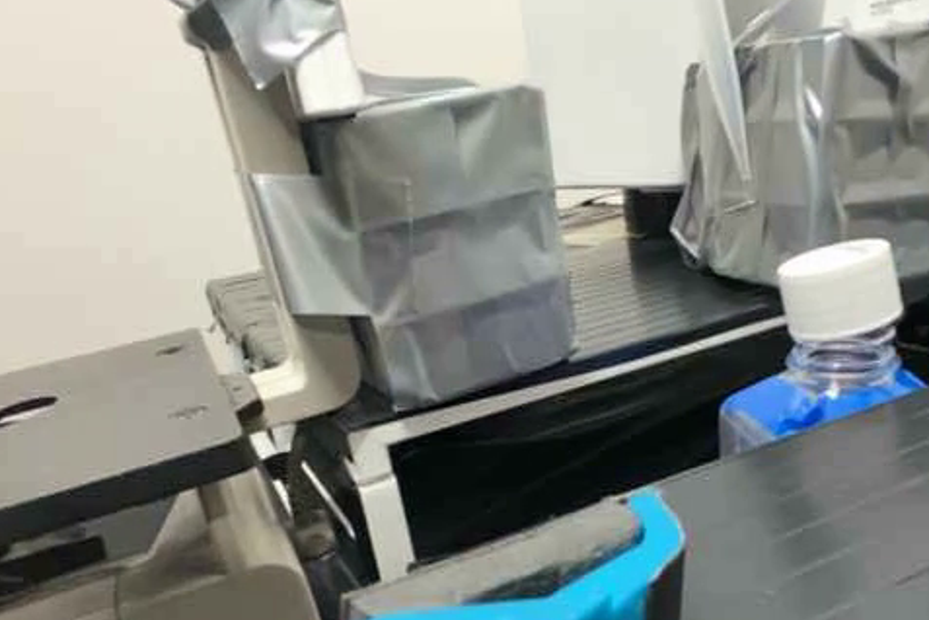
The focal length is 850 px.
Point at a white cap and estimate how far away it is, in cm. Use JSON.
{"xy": [840, 287], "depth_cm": 30.3}
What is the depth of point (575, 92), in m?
0.647
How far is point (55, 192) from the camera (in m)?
1.005
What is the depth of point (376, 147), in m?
0.310
